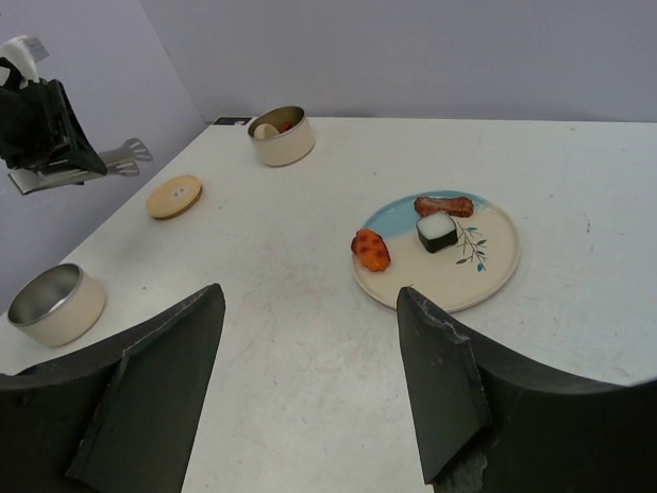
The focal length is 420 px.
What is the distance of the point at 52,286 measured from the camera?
0.63m

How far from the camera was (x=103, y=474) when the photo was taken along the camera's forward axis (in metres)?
0.07

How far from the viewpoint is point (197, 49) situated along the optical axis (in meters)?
0.91

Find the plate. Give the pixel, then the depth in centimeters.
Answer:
[498,271], 47.6 centimeters

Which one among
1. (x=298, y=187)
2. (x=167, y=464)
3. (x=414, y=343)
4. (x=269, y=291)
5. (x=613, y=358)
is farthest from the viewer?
(x=298, y=187)

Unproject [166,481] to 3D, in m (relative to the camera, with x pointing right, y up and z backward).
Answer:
(-0.039, -0.057, -0.099)

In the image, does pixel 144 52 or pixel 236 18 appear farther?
pixel 144 52

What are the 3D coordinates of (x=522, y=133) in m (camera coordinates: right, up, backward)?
(0.304, 0.178, -0.652)

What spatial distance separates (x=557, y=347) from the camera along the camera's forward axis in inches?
15.85

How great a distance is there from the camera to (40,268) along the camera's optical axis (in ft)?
2.61

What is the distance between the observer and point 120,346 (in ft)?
0.29

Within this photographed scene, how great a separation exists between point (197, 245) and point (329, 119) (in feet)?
1.26

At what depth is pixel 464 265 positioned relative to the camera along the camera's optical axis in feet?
1.63

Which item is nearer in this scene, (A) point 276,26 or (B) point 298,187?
(B) point 298,187

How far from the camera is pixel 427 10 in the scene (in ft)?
2.08

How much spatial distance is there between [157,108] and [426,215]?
705 millimetres

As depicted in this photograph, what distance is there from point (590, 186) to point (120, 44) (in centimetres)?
89.9

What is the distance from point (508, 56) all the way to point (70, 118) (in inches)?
24.20
